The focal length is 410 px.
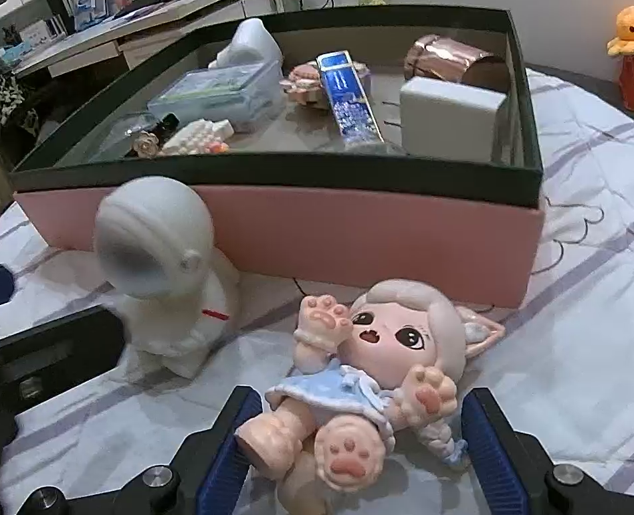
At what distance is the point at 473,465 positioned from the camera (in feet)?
0.302

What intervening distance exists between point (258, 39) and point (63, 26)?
241.4cm

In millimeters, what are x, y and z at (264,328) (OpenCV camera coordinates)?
(-20, 27, 155)

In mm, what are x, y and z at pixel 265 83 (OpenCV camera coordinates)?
(-36, -118, 262)

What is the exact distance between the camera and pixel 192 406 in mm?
137

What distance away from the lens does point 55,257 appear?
22.2 centimetres

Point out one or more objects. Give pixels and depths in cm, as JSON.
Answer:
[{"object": "blue dress", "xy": [368, 390], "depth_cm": 9.8}]

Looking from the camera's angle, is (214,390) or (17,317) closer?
(214,390)

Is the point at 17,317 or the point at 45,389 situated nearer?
the point at 45,389

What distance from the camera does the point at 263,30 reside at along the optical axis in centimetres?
30.1

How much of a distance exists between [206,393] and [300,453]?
5.9 cm

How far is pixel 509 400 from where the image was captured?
0.113 meters

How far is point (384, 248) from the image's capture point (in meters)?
0.140

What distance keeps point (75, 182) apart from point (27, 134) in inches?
68.25

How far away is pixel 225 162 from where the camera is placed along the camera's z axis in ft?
0.456

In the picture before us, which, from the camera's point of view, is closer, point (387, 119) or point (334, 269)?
point (334, 269)

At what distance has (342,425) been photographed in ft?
0.294

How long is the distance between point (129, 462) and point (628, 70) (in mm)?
1231
